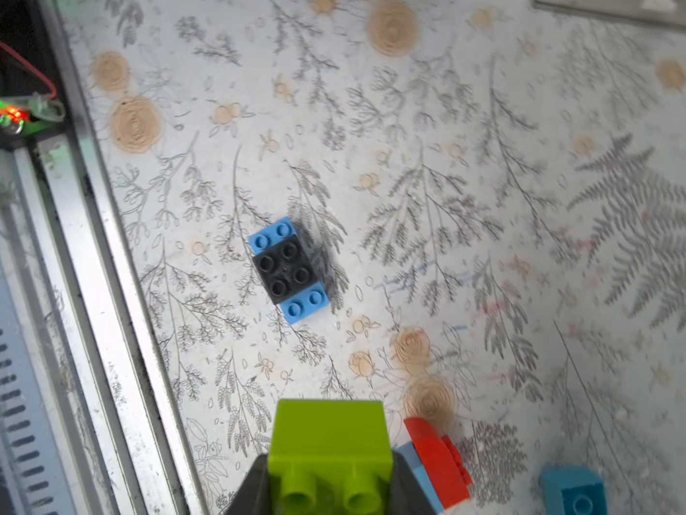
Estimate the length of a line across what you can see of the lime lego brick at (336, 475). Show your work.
Physical size ≈ 3.1 cm
Opposite edges: (270, 474), (390, 476)
Size in the image = √((390 − 270)² + (476 − 474)²) = 120 px
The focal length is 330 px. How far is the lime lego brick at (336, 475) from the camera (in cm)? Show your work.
Distance from the camera = focal length × physical size / size in the image = 330 × 3.1 / 120 = 8.5 cm
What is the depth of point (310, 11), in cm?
24.3
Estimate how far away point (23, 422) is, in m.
0.240
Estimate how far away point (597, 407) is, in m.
0.244
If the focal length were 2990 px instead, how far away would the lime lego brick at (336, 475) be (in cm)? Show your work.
Distance from the camera = focal length × physical size / size in the image = 2990 × 3.1 / 120 = 77.2 cm
